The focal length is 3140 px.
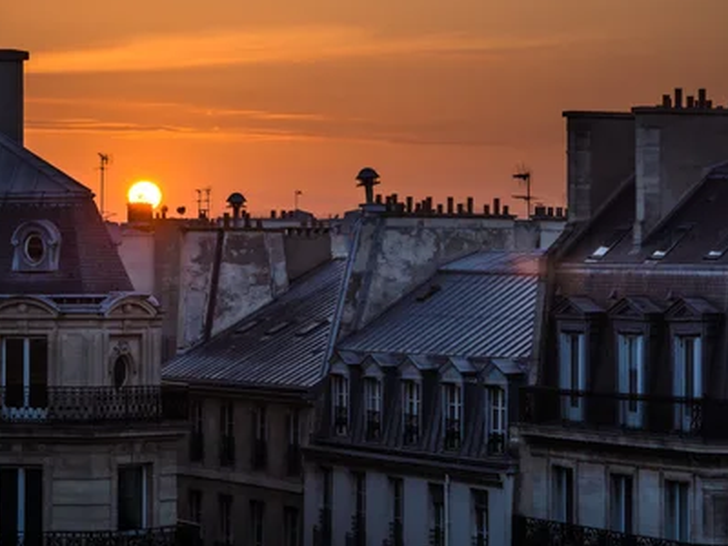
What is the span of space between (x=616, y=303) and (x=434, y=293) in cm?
1247

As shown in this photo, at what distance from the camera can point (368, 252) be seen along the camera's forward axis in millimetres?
73064

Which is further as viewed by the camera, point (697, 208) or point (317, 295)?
point (317, 295)

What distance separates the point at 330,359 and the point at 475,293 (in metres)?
3.88

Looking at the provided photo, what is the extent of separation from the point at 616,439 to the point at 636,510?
54.5 inches

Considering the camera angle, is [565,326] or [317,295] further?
[317,295]

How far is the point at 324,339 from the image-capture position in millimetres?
73401

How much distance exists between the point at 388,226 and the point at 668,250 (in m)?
13.8

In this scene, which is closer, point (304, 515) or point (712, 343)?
point (712, 343)

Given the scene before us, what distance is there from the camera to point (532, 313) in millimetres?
66221

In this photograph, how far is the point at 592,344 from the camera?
60637 mm

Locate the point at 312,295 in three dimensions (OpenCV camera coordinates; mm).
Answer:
(-1299, 570, 78573)

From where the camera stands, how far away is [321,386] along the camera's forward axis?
7110cm

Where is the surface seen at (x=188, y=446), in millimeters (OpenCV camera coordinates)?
(-4290, 4245, 76675)

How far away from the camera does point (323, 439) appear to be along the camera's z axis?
231ft

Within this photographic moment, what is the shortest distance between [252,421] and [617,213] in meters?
13.6

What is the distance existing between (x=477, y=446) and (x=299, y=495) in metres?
8.38

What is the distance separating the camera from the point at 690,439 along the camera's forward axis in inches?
2235

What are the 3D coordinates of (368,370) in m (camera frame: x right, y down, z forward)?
(0.10, 2.15, 69.16)

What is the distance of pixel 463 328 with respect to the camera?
6841 centimetres

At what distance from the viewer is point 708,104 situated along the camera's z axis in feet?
206
